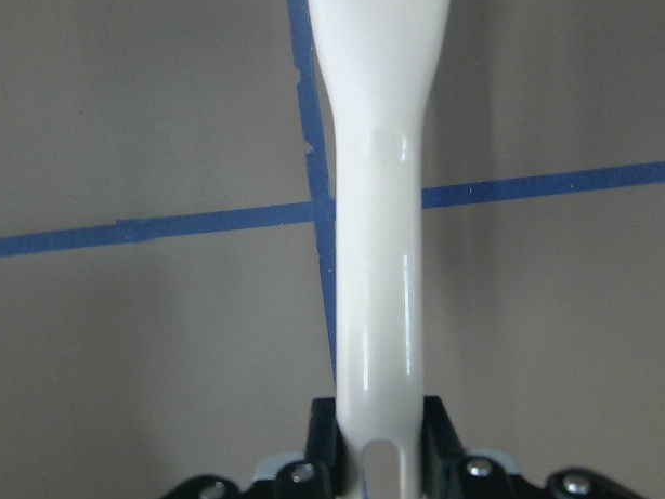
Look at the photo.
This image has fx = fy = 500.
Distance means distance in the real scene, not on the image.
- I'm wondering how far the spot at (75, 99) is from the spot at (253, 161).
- Approx. 87 mm.
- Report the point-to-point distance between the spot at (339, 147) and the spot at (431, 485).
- Approx. 95 mm.
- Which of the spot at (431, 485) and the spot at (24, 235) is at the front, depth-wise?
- The spot at (431, 485).
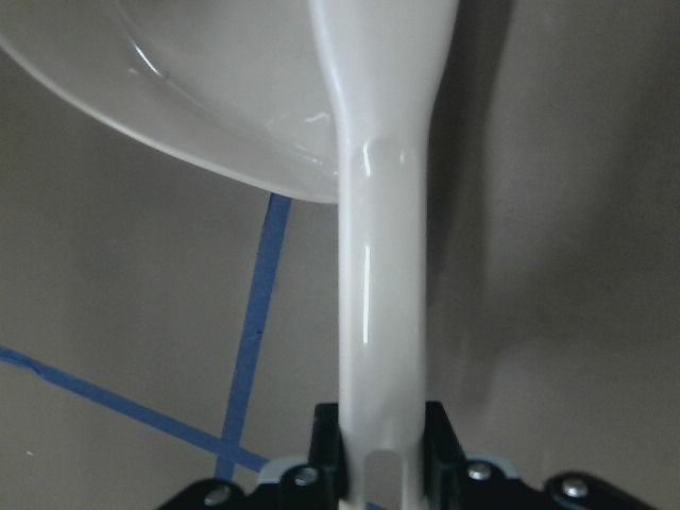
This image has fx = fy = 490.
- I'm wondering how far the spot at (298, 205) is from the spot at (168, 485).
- Approx. 166 mm.
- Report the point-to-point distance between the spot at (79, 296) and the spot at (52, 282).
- Approx. 17 mm.
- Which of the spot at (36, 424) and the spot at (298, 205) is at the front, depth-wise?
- The spot at (298, 205).
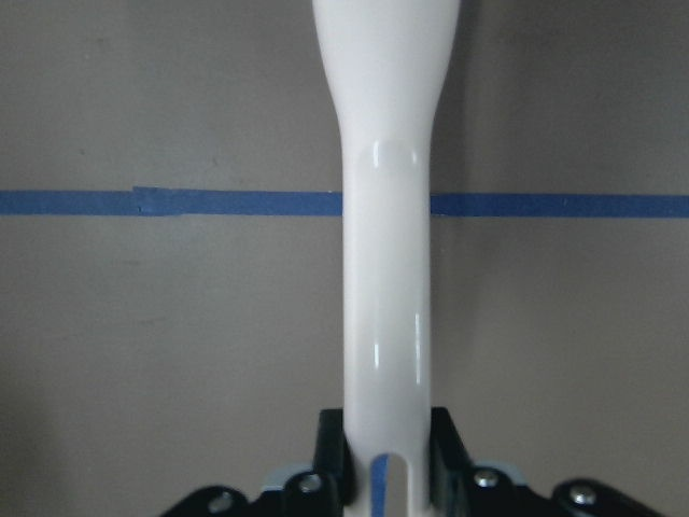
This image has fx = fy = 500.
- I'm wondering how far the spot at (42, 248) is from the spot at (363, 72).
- Approx. 150 mm.
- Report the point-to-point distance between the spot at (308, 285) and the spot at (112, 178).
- Approx. 87 mm.
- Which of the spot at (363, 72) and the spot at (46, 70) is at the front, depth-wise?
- The spot at (363, 72).
